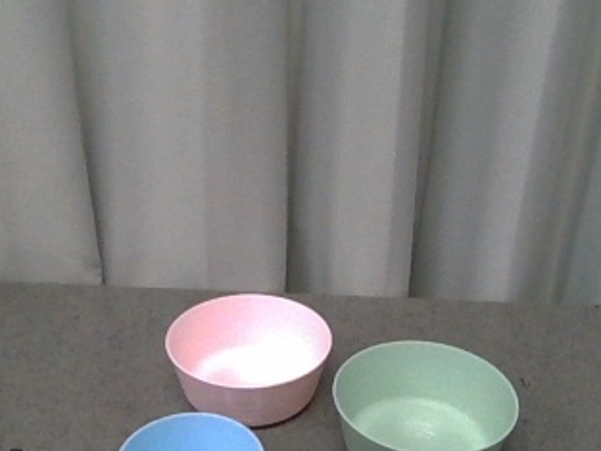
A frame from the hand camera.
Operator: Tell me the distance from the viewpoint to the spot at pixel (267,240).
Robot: Roughly 0.67 m from the viewpoint.
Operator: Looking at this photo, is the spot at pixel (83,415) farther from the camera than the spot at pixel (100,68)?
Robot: No.
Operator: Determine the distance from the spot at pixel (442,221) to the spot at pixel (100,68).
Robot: Straight line: 0.32 m.
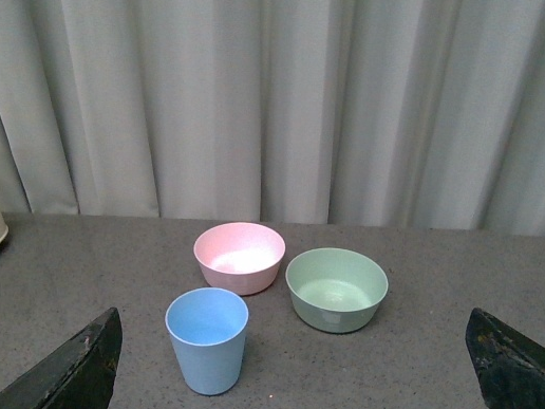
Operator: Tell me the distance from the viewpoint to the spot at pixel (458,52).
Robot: Roughly 0.60 m from the viewpoint.
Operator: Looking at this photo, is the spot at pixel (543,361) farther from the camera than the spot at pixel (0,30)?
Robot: No.
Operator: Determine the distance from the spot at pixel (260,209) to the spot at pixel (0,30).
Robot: Straight line: 0.43 m.
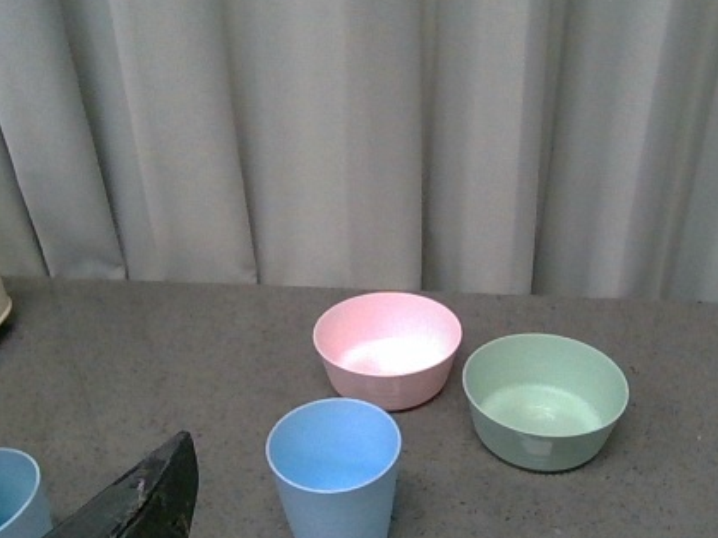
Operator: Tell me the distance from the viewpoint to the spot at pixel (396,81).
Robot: Roughly 0.59 m from the viewpoint.
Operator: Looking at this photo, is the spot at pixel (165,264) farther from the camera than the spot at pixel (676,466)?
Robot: Yes.
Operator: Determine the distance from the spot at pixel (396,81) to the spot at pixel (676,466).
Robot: Straight line: 0.38 m.
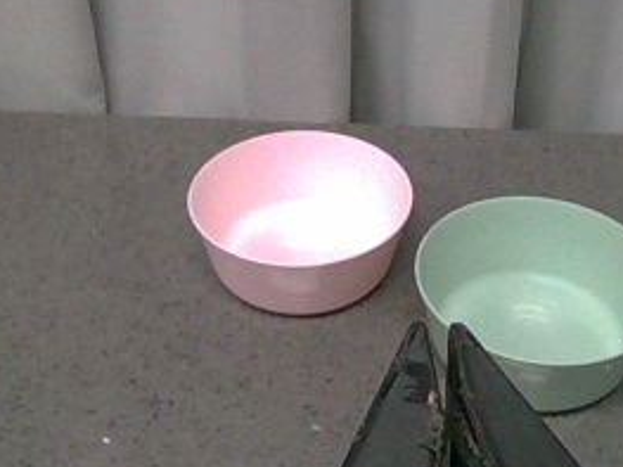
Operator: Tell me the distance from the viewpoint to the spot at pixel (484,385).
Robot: Roughly 0.09 m from the viewpoint.
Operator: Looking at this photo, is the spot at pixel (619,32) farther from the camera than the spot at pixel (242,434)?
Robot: Yes.
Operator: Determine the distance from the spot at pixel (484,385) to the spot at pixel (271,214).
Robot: Straight line: 0.45 m.
